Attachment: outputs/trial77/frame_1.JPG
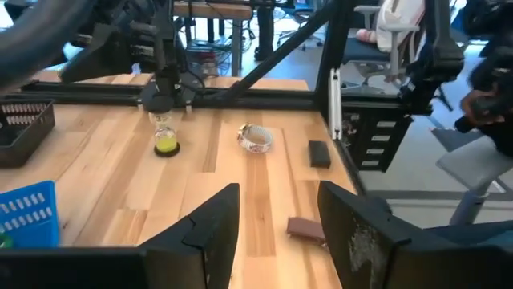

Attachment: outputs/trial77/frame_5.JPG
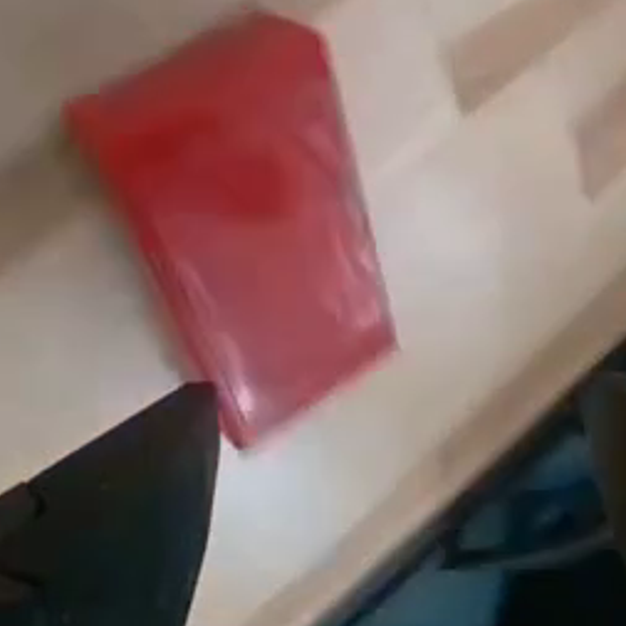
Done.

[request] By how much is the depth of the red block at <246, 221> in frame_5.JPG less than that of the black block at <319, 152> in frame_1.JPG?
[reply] 36.0 cm
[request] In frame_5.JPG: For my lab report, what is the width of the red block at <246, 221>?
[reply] ~3.4 cm
